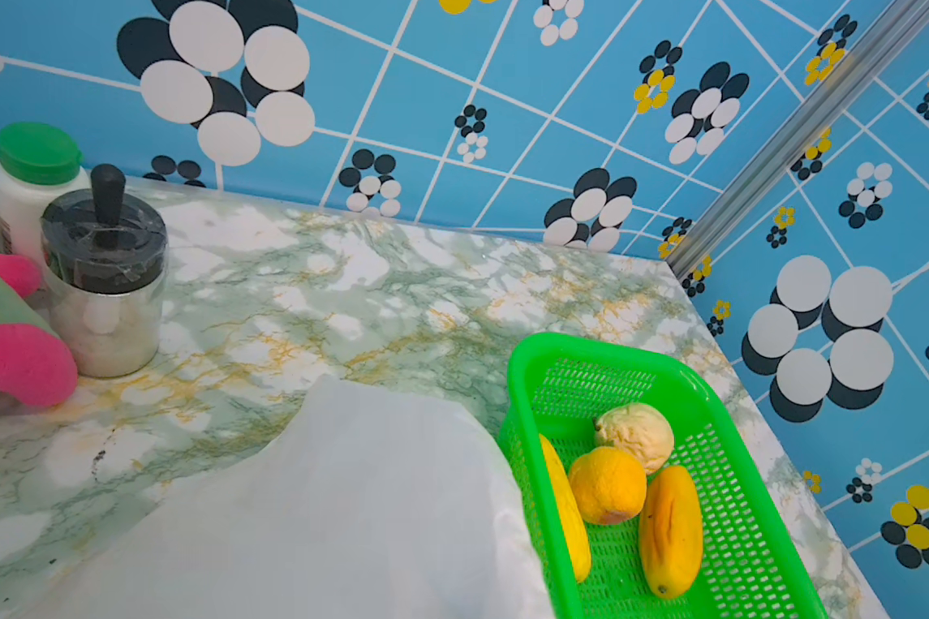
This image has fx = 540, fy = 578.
What width must the gripper clear to close on the yellow fruit at (671, 515)? A rough figure will do.
6 cm

I want to know how far the yellow fruit at (671, 515) is from the camera. A rough figure will do.
51 cm

